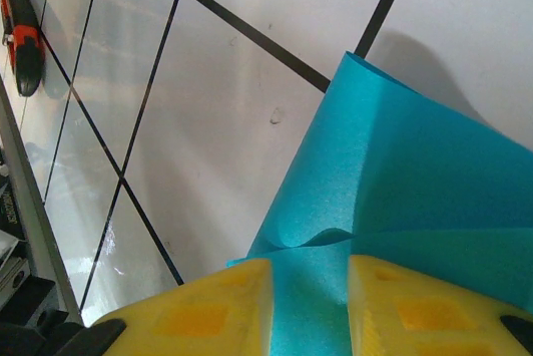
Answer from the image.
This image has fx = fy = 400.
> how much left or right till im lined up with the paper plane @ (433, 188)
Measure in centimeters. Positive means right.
+2.5
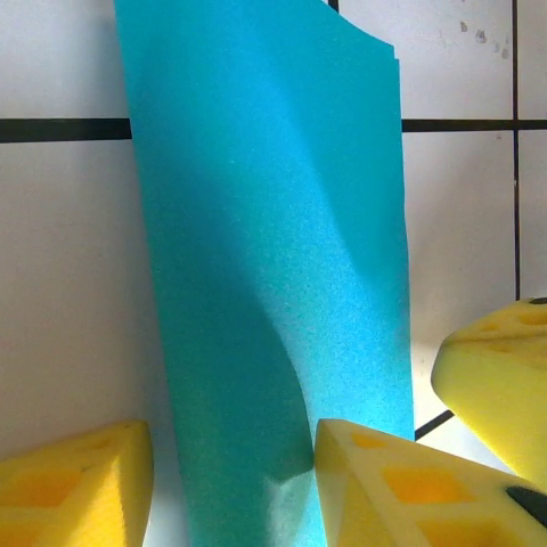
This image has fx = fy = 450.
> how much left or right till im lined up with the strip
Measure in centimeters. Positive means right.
+0.9
